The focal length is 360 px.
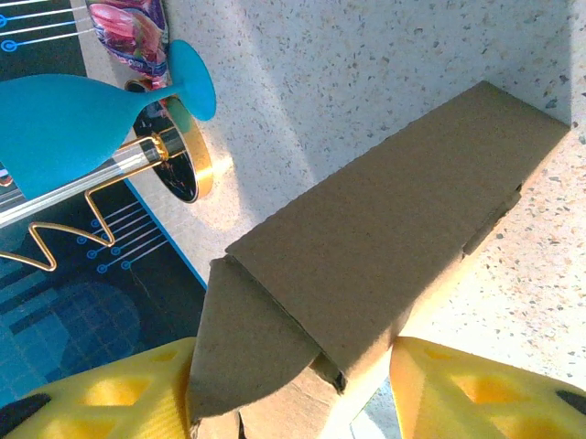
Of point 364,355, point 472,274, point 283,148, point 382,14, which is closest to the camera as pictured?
point 364,355

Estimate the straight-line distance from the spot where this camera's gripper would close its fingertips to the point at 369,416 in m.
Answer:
0.40

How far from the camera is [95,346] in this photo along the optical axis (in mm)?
644

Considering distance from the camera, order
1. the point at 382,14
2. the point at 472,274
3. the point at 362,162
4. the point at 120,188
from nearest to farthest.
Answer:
the point at 362,162 → the point at 382,14 → the point at 472,274 → the point at 120,188

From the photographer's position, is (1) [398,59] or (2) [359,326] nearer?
(2) [359,326]

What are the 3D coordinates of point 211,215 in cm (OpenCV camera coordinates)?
(-11.1, -1.0, 47.9)

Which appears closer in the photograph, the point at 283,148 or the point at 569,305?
the point at 569,305

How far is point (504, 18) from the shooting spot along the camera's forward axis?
13.8 cm

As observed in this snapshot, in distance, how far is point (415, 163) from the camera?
0.11 metres

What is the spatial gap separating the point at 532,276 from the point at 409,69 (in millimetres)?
123

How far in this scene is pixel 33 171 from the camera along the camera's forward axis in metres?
0.24

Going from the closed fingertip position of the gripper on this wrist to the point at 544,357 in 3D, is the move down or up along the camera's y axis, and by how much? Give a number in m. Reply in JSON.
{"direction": "down", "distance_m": 0.042}

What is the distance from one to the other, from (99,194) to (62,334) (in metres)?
0.29

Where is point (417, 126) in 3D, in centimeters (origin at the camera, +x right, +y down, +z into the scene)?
(4.3, -3.4, 12.4)

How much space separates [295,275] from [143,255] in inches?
28.70

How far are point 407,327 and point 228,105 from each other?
26.7 centimetres

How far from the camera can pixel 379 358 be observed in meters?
0.09

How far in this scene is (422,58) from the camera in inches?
6.65

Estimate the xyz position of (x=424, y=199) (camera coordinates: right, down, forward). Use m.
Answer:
(0.037, -0.007, 0.103)

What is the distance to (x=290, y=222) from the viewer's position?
0.09m

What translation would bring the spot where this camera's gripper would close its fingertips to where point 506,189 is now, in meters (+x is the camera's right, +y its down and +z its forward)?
(0.064, -0.045, 0.017)

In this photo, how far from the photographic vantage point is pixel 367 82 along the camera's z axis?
19.8 centimetres

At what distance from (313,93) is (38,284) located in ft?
2.21

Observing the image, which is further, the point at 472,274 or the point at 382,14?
the point at 472,274

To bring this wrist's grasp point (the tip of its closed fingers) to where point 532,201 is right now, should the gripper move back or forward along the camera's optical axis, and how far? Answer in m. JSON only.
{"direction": "forward", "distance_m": 0.072}

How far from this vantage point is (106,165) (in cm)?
74.8

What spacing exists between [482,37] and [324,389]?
0.15 m
